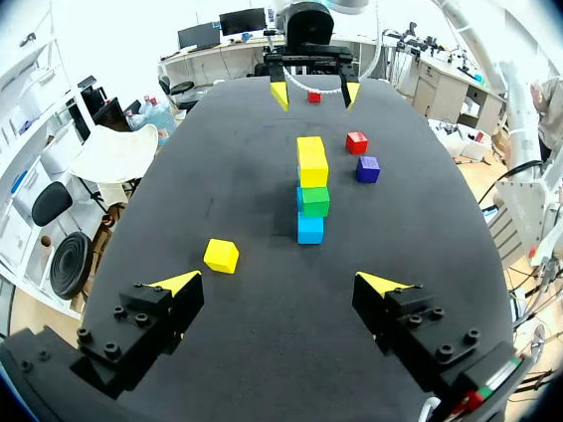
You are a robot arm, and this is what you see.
1. Which horizontal direction in the image must a gripper holding the yellow cube at x=222, y=253 go to deliver it to the green cube at x=314, y=196, left or right?
right
2. If both were the same real size, which would look bigger in the photo: the red cube at x=357, y=141 or the green cube at x=314, y=196?
the green cube
3. If you numbered the red cube at x=357, y=141 and the yellow cube at x=222, y=253 from right to left, which would get number 1: the yellow cube at x=222, y=253 or the red cube at x=357, y=141?
the red cube
4. If rows were numbered upward starting from the bottom edge, which of the red cube at x=357, y=141 or the blue cube at x=310, y=226 would be in a lower-numbered row?
the blue cube
